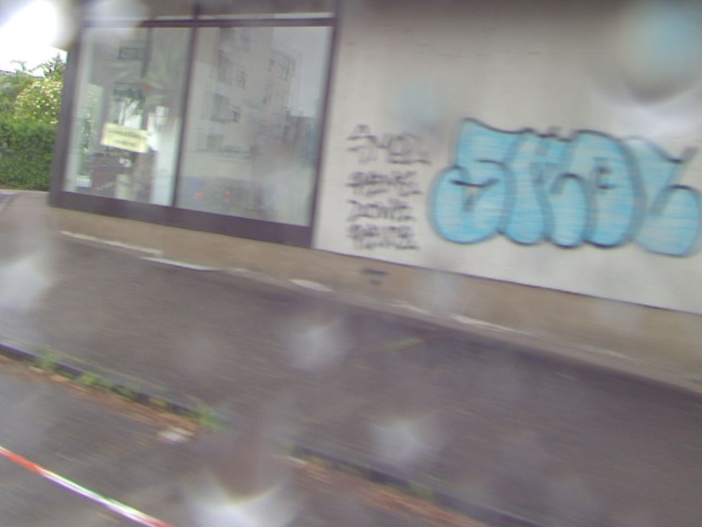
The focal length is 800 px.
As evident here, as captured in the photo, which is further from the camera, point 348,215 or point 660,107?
point 348,215

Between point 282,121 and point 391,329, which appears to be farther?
point 282,121

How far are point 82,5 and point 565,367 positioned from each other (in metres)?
8.27

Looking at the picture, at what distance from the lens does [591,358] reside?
7.58 m

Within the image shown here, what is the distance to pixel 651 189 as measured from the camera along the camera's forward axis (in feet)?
24.4

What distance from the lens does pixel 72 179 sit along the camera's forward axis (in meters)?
11.5

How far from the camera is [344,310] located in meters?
8.24

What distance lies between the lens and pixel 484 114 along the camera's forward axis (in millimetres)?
8226

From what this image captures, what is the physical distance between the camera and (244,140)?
11.2m

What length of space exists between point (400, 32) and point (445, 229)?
2.17 meters

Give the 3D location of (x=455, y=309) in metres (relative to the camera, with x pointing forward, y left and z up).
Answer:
(8.40, -1.09, -0.45)

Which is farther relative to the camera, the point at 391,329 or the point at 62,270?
the point at 62,270

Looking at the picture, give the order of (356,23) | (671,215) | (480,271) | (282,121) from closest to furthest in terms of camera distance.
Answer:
1. (671,215)
2. (480,271)
3. (356,23)
4. (282,121)

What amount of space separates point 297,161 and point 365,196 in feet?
8.67

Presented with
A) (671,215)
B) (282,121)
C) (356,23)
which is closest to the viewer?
(671,215)

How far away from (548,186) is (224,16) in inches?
203

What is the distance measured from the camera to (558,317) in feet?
25.8

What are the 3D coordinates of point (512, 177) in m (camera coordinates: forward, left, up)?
(8.14, -1.65, 0.85)

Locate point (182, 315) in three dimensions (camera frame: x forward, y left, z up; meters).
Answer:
(7.12, 1.49, -0.44)

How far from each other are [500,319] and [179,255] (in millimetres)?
4305

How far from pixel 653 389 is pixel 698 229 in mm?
1531

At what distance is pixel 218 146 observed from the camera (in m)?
10.7

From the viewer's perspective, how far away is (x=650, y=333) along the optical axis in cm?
743
